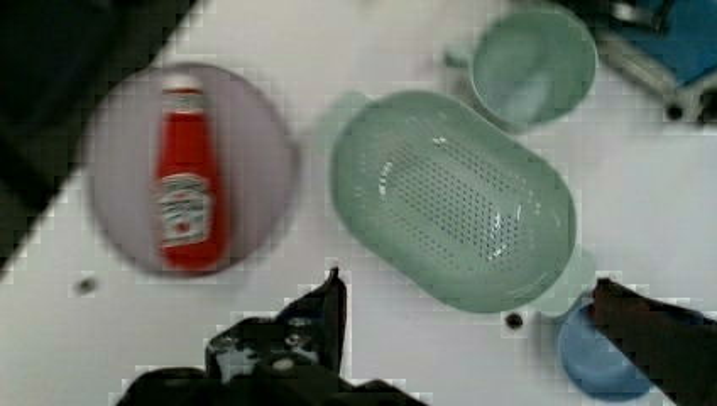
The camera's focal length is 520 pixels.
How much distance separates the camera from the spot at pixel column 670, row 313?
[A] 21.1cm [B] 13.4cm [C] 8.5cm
[B] 13.4cm

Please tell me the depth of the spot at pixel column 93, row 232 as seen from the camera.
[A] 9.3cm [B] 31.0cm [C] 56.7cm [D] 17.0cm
[C] 56.7cm

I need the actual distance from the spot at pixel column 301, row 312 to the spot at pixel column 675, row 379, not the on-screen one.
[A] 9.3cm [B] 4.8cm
[A] 9.3cm

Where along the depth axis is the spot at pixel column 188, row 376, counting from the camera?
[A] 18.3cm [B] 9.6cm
[B] 9.6cm

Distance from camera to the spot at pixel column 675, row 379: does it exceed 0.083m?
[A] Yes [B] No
[A] Yes

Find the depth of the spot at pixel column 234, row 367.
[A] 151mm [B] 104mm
[B] 104mm

